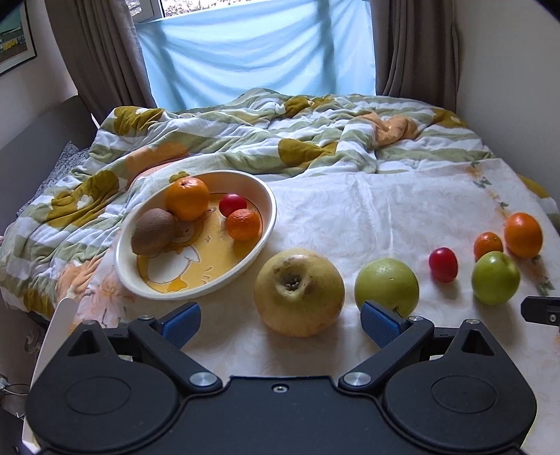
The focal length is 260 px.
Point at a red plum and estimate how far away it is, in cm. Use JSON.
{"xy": [232, 205], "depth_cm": 28.9}
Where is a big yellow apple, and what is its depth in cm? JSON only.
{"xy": [299, 291], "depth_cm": 17.5}
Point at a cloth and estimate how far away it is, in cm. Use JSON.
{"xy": [367, 210], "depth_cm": 29.1}
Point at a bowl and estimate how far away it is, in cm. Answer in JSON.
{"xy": [268, 224], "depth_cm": 25.8}
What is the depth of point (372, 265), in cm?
19.5
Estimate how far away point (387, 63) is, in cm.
100.8
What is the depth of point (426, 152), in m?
0.690
